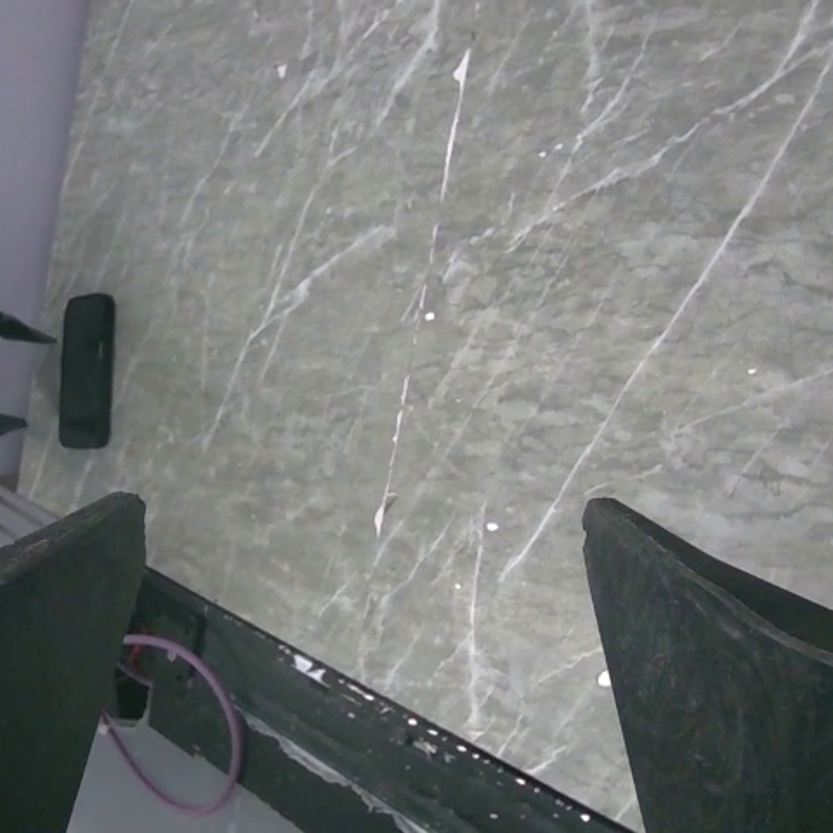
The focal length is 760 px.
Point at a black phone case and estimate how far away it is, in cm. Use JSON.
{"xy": [87, 346], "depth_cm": 72.5}
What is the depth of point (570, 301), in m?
0.437
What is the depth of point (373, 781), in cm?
50.2
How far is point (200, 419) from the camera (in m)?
0.638
